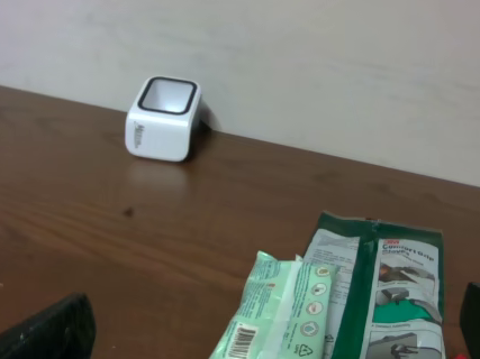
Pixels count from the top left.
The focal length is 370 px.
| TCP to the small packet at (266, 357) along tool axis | 104 mm |
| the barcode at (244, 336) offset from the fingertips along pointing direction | 123 mm |
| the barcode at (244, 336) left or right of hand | left |
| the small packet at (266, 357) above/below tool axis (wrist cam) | 136 mm down |
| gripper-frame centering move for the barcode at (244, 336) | 19 mm left and 137 mm down |
